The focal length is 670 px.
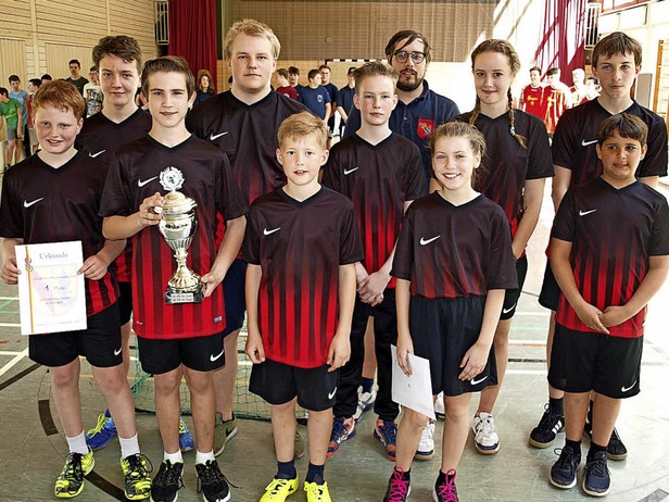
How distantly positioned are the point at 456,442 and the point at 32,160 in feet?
7.45

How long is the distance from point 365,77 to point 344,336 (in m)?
1.23

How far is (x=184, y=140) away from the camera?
2.88m

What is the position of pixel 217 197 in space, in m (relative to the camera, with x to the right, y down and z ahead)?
(-0.52, -0.24, 2.96)

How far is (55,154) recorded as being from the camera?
2934 millimetres

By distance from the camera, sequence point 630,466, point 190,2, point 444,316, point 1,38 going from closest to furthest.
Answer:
point 444,316 < point 630,466 < point 1,38 < point 190,2

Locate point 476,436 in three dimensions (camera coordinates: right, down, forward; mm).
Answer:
(775, 1012, 3637)

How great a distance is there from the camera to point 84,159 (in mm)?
3010

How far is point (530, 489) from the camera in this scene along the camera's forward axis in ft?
10.6

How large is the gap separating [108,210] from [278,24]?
2189 cm

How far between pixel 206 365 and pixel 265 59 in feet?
4.82

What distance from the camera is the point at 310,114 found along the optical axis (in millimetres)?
2979

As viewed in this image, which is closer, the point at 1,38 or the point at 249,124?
the point at 249,124

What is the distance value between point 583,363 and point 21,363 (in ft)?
12.2

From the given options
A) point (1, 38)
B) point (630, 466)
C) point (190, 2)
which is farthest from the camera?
point (190, 2)

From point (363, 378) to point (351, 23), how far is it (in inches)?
834

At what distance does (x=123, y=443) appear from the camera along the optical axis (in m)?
3.22

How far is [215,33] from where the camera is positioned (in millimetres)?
23437

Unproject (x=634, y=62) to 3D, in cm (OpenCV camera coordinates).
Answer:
(151, -95, 334)

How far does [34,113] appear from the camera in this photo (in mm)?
2982

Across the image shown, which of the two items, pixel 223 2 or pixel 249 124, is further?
pixel 223 2

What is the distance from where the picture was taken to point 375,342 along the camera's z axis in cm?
355

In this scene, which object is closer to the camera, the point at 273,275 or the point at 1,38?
the point at 273,275
